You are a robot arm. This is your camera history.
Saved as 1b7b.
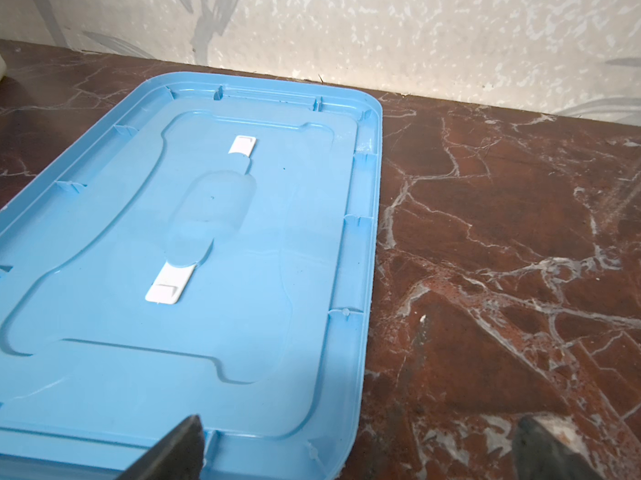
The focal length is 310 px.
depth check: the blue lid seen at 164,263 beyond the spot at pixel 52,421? Yes
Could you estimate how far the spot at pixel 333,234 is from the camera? Looks like 0.224 meters.
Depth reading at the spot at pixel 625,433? Around 0.141 meters.
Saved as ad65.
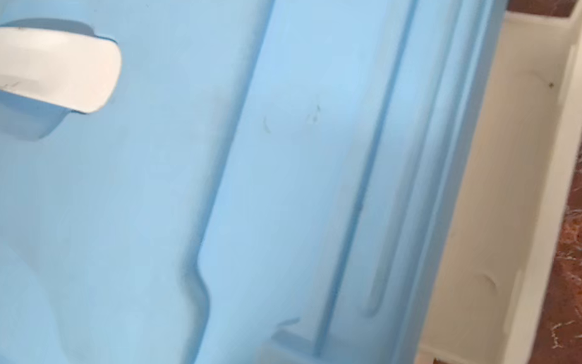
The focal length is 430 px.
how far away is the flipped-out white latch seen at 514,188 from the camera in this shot I'd say 0.104 meters.
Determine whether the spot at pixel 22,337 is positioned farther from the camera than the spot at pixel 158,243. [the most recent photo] Yes
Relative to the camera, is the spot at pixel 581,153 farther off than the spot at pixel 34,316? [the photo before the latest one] Yes
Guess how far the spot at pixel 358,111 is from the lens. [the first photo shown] It's about 0.330 meters away.
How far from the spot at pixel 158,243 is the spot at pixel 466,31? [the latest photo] They're about 0.090 meters apart.
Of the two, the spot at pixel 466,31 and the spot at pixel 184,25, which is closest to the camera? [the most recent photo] The spot at pixel 466,31.
